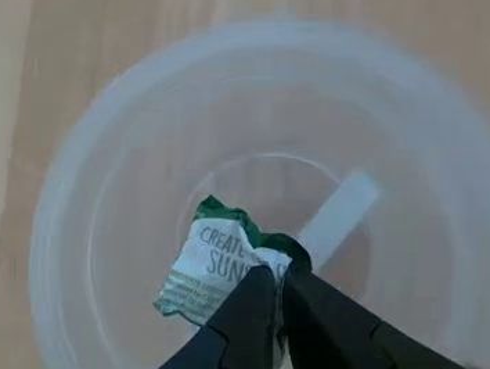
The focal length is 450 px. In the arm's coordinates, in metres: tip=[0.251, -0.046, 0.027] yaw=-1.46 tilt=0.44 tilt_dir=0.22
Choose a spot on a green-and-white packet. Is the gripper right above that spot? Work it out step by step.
Green-and-white packet: pixel (212, 265)
Spot straight below the gripper: (270, 270)
Offset right in the picture ≈ -0.016 m
Offset up in the picture ≈ 0.004 m
Picture right, in the arm's axes = (cos(yaw), sin(yaw)) = (cos(-1.46), sin(-1.46)) = (0.111, -0.994)
Picture up, in the arm's axes = (-sin(yaw), cos(yaw)) = (0.994, 0.111)
Move = offset right * picture right + offset up * picture up = -0.016 * (0.111, -0.994) + 0.004 * (0.994, 0.111) = (0.002, 0.016) m
New position = tip + move = (0.251, -0.046) + (0.002, 0.016) = (0.253, -0.030) m
Length of the move = sqrt(0.002^2 + 0.016^2) = 0.016 m
Lined up (within 0.02 m)? 0.016 < 0.02, so yes
